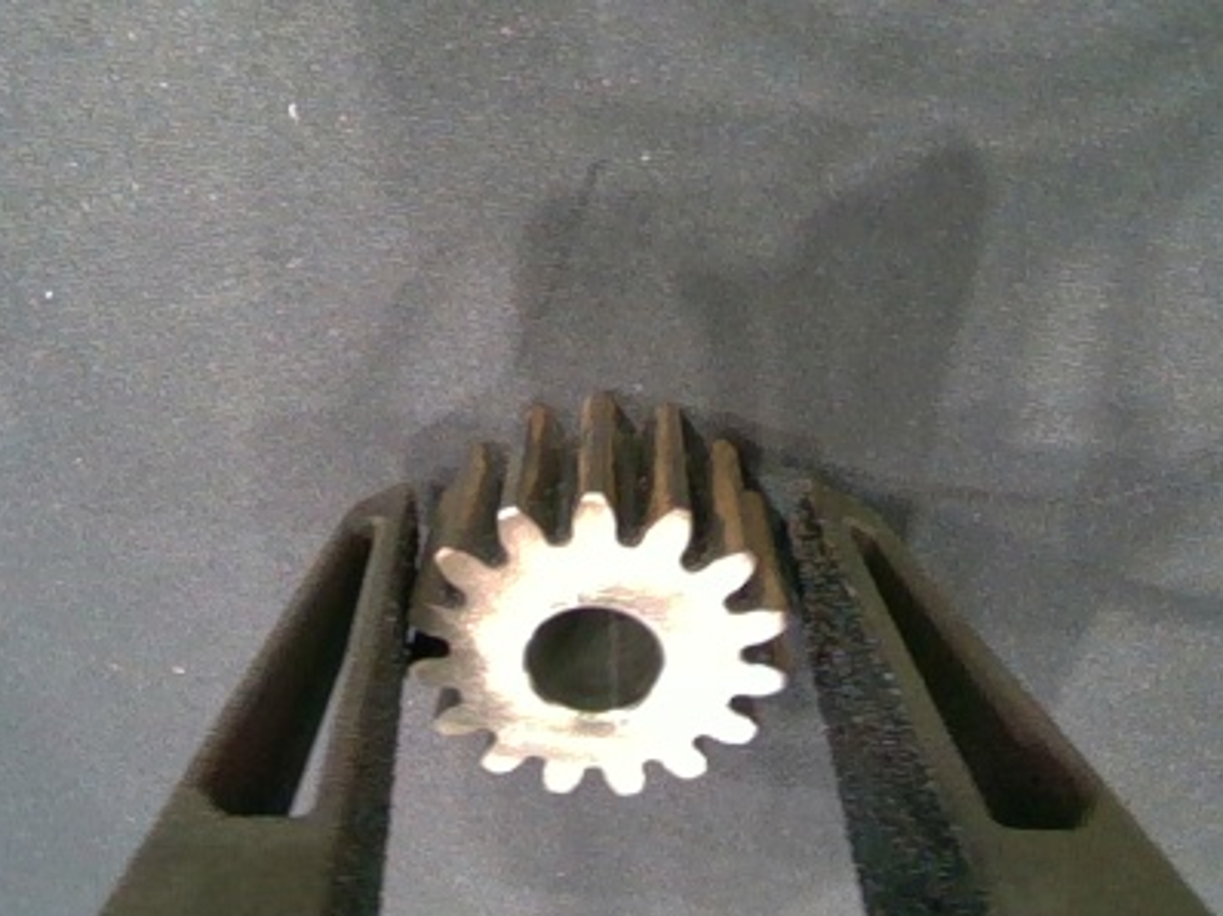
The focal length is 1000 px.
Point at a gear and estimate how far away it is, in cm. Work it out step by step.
Pixel: (597, 665)
Edge pixels: (600, 398), (600, 769)
Size in the image = 769 - 398 = 371 px
Real size ≈ 4.5 cm
Depth = focal length × real size / size in the image = 1000 × 4.5 / 371 = 12.1 cm
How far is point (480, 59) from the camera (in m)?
0.098
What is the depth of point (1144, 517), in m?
0.119
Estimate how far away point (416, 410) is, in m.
0.119
